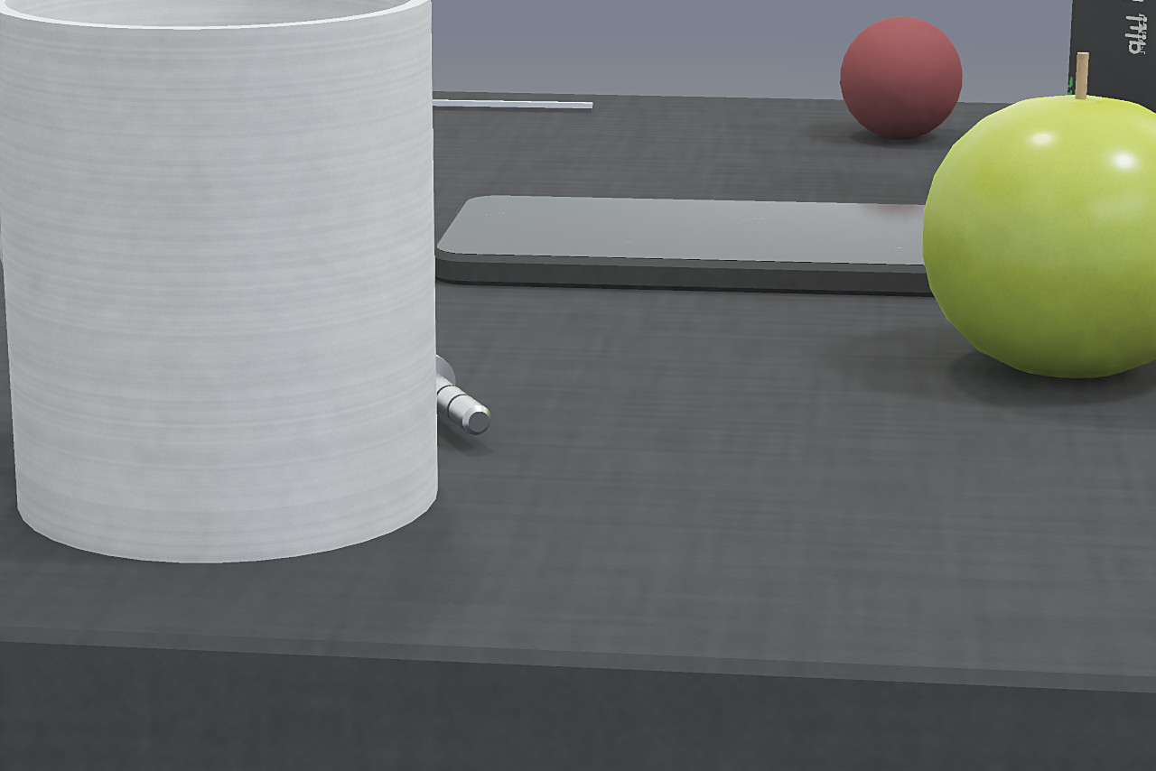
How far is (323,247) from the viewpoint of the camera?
47.6 cm

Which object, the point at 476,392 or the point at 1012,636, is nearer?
the point at 1012,636

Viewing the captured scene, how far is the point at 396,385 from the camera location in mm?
495

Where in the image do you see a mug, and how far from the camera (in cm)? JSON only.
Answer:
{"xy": [219, 273], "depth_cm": 47.0}

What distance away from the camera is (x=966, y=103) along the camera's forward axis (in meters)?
0.944

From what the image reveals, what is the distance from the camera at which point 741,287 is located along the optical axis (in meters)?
0.677

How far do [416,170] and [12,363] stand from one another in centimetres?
8.5

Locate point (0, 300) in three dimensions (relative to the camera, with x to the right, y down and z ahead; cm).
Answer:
(-14.5, -2.1, 67.1)

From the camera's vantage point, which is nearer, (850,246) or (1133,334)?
(1133,334)

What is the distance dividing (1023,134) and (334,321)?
177mm

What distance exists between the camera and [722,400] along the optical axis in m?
0.586

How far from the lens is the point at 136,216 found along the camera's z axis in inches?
18.43

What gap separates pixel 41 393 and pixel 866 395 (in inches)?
7.48

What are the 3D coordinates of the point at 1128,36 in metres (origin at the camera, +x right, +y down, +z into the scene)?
(0.150, -0.095, 0.730)

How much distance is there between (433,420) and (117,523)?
6.6cm

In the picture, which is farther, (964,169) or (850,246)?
(850,246)

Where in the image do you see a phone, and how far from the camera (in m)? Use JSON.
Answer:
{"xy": [685, 246], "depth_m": 0.693}

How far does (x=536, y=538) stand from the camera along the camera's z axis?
0.498m

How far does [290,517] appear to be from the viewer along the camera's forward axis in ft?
1.594
